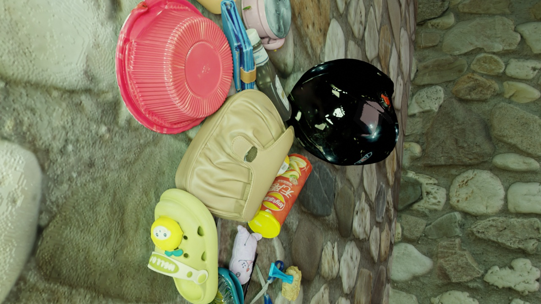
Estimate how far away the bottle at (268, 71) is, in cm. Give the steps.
Edge pixels: (246, 31), (287, 120)
Physical size parallel to the image plane ≈ 19.9 cm
Size in pixels = √((287 − 246)² + (120 − 31)²) = 98 px
Focal length ≈ 390 px
Distance from the camera = focal length × physical size ÷ size in pixels = 390 × 19.9 ÷ 98 = 79.2 cm
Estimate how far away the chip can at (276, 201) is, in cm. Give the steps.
Edge pixels: (305, 157), (260, 233)
Physical size parallel to the image plane ≈ 19.5 cm
Size in pixels = √((305 − 260)² + (233 − 157)²) = 88 px
Distance from the camera = focal length × physical size ÷ size in pixels = 390 × 19.5 ÷ 88 = 86.4 cm
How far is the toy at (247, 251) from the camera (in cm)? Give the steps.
Edge pixels: (256, 232), (240, 284)
Physical size parallel to the image plane ≈ 10.3 cm
Size in pixels = √((256 − 240)² + (284 − 232)²) = 54 px
Distance from the camera = focal length × physical size ÷ size in pixels = 390 × 10.3 ÷ 54 = 74.4 cm
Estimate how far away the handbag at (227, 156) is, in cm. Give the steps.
Edge pixels: (267, 96), (207, 208)
Physical size parallel to the image plane ≈ 19.8 cm
Size in pixels = √((267 − 207)² + (208 − 96)²) = 127 px
Distance from the camera = focal length × physical size ÷ size in pixels = 390 × 19.8 ÷ 127 = 60.8 cm
